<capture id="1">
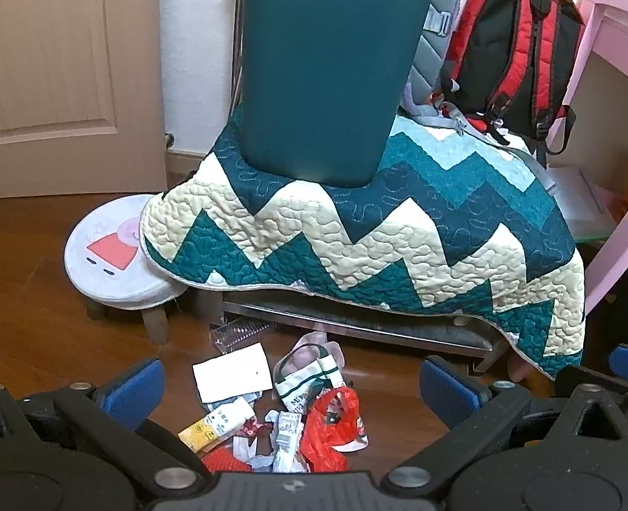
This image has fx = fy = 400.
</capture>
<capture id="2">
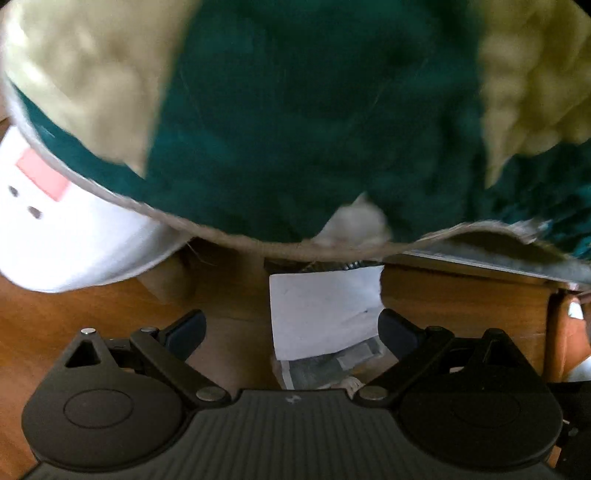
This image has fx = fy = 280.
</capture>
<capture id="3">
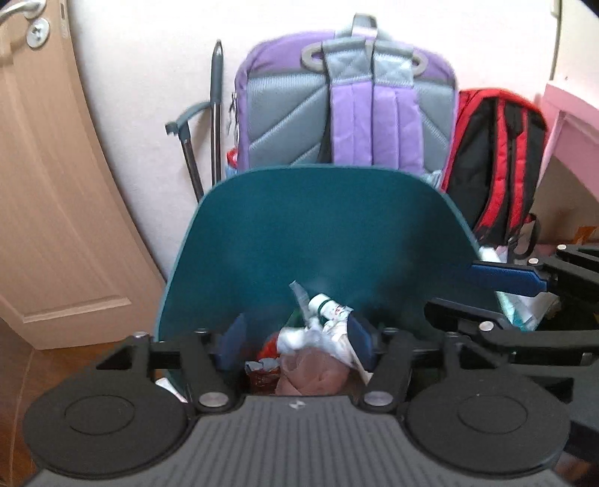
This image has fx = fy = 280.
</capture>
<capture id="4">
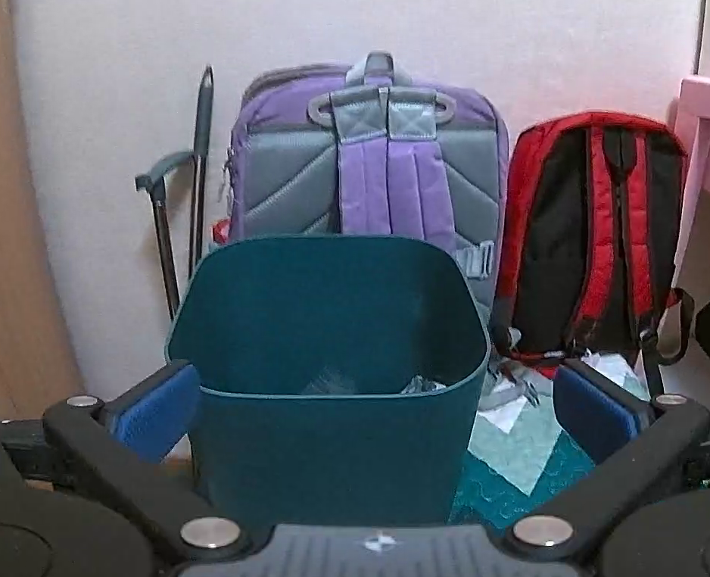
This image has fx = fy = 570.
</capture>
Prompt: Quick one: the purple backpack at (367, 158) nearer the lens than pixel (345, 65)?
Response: Yes.

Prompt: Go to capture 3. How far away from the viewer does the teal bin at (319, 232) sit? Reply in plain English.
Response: The depth is 32.5cm.

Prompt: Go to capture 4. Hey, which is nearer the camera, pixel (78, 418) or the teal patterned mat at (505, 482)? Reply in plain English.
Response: Pixel (78, 418), it seems.

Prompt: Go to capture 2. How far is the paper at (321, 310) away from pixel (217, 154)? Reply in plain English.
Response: I get 22.0cm.

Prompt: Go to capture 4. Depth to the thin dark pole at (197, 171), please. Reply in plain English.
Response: Approximately 72.4cm.

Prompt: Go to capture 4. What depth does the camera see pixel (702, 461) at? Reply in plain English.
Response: I'd say 8.1cm.

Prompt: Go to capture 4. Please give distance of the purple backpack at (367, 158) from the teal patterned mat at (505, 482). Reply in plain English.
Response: Best guess: 40.3cm.

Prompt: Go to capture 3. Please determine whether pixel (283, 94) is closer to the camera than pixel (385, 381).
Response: No.

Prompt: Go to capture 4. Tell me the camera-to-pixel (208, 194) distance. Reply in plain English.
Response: 75.3cm from the camera.

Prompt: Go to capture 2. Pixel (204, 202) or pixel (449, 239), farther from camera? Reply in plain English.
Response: Pixel (449, 239) is farther.

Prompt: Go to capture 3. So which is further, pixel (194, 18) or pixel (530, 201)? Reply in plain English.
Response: It's pixel (530, 201).

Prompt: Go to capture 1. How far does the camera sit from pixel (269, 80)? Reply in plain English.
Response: Pixel (269, 80) sits about 44.6cm away.

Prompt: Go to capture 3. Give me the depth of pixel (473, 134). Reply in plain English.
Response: Approximately 41.5cm.

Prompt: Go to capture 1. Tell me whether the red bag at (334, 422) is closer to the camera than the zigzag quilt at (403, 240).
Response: No.

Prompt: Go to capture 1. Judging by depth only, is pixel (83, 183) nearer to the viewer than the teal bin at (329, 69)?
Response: No.

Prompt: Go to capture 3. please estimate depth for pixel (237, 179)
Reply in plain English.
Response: Maybe 26.5cm.

